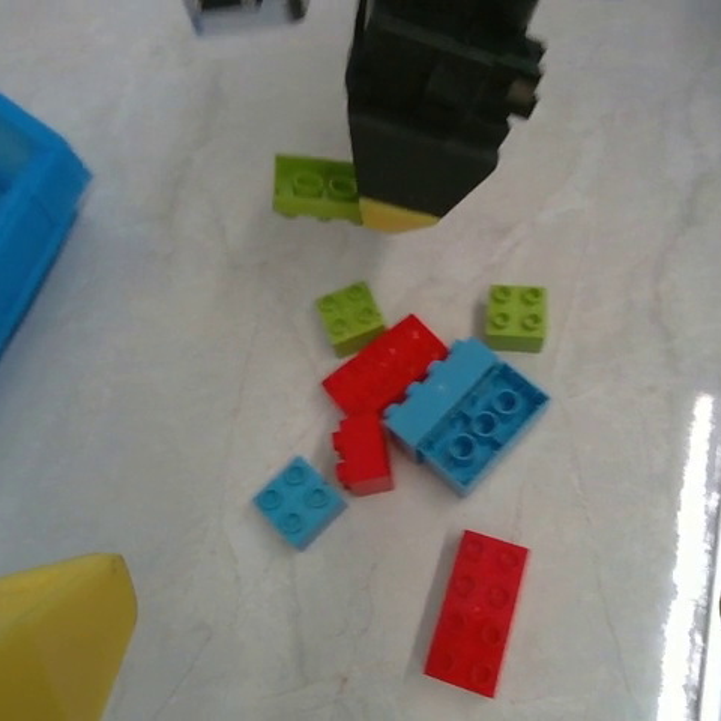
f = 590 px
<question>To shift a zoomed-in viewing window from the small blue brick near (299, 502) over to the red lego near (469, 642), would the window move left or right? Return JSON.</question>
<answer>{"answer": "right"}</answer>
<question>Would it be false to say the light blue brick near (433, 398) is to the left of the small blue brick near (299, 502) from the camera's view? Return JSON.</question>
<answer>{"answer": "yes"}</answer>
